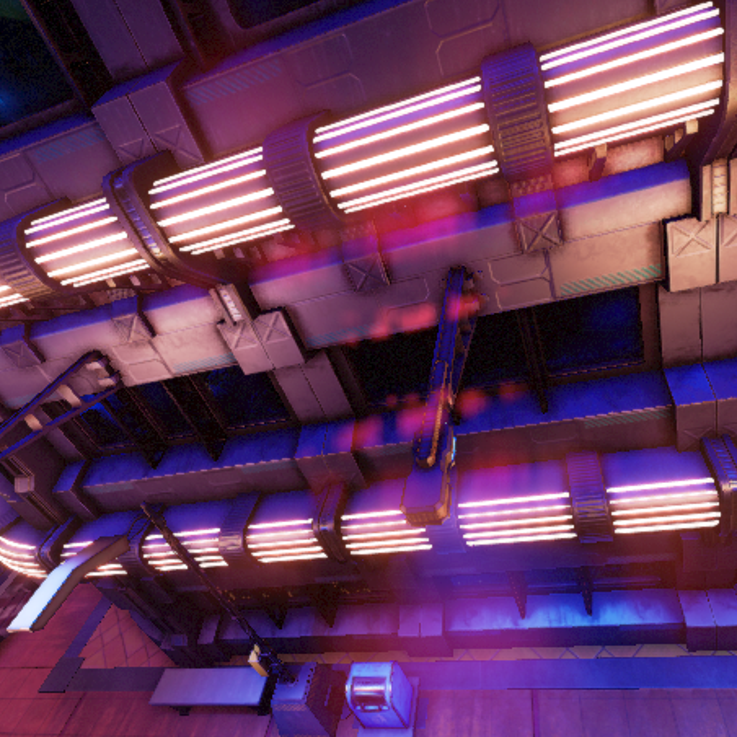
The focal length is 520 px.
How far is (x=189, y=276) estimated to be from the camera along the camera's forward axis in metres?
5.60

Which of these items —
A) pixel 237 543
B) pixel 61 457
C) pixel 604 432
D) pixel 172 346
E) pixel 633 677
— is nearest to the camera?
pixel 604 432

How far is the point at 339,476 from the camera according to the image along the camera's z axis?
7.57m

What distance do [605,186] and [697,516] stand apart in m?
3.86

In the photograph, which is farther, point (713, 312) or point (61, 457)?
point (61, 457)

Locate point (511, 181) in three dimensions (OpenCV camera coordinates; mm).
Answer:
(1357, -1755, 4767)

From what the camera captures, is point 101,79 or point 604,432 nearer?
point 101,79

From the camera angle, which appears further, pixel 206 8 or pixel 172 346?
pixel 172 346

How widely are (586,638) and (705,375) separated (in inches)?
223

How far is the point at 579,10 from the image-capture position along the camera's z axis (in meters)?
3.99

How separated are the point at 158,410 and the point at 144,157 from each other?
455 cm

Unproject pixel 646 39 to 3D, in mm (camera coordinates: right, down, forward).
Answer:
(1919, -2261, 3384)

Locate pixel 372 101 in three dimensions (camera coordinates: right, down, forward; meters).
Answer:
(0.06, -2.43, 4.74)

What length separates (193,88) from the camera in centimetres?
504

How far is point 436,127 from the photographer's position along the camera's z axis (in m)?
3.97

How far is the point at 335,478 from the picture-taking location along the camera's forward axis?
25.0ft

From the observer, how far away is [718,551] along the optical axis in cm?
693

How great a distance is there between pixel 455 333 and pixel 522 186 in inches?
69.0

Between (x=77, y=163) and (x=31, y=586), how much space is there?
14561 millimetres

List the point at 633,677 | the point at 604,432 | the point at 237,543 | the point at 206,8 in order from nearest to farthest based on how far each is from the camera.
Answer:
the point at 206,8
the point at 604,432
the point at 237,543
the point at 633,677

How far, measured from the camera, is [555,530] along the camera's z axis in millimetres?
6302

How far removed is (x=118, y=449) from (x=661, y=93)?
912 cm

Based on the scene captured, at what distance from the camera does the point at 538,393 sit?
636cm
